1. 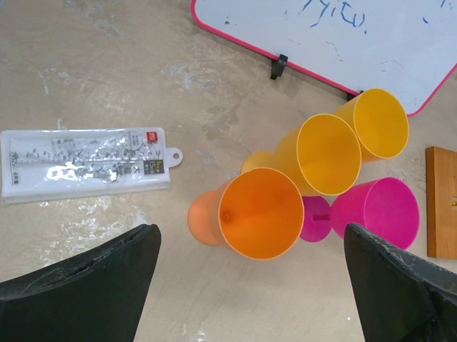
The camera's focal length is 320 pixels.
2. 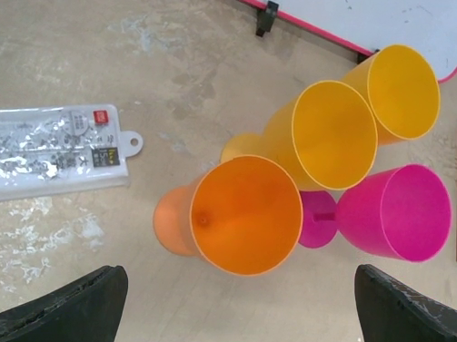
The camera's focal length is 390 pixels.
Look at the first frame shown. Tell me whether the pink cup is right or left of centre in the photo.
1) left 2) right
2)
